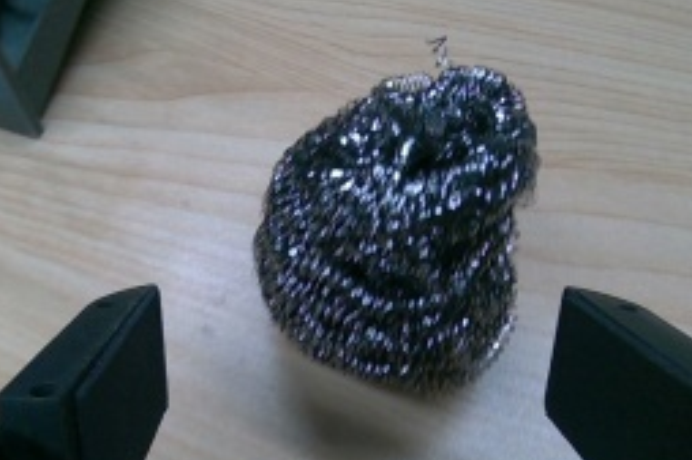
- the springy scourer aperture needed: 4.7 cm
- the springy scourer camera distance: 10.1 cm
